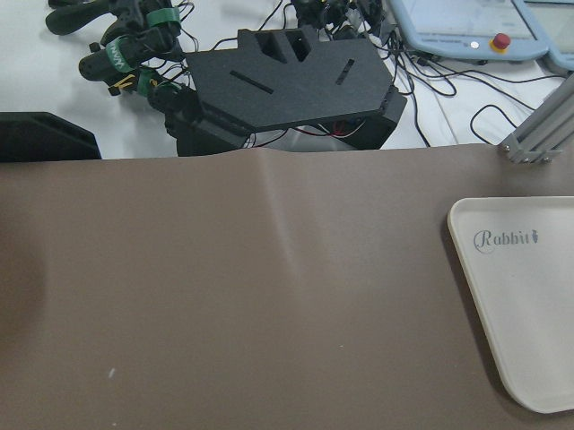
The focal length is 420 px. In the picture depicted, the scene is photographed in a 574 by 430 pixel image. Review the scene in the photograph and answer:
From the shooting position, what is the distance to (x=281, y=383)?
0.345 meters

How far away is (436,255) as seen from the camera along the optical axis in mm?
434

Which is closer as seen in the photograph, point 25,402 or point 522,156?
point 25,402

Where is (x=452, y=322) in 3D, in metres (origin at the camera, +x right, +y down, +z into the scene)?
(0.159, 0.101, 0.403)

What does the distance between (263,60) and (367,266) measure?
0.267 m

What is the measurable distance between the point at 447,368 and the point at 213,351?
0.212 m

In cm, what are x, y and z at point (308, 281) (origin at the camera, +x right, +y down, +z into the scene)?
(1.9, 6.1, 39.2)

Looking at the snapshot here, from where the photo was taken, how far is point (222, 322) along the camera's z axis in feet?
1.177

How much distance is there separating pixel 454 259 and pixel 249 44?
13.34 inches

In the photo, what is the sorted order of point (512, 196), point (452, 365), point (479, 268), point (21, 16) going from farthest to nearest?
point (21, 16) → point (512, 196) → point (479, 268) → point (452, 365)

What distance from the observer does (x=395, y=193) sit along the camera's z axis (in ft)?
1.515

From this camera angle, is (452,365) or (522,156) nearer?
(452,365)

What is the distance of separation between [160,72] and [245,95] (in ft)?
0.648

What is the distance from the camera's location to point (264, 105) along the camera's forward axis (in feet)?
1.498

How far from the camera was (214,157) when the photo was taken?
0.435 meters

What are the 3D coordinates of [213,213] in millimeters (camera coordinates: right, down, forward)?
(-71, -4, 405)

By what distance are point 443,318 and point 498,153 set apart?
9.54 inches

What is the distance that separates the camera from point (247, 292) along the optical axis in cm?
37.5

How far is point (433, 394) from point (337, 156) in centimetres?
25.8

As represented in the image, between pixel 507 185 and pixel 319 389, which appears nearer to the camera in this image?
pixel 319 389

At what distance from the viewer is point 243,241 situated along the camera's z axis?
39.8 cm

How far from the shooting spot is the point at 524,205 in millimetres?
486

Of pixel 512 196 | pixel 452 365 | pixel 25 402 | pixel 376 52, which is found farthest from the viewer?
pixel 376 52
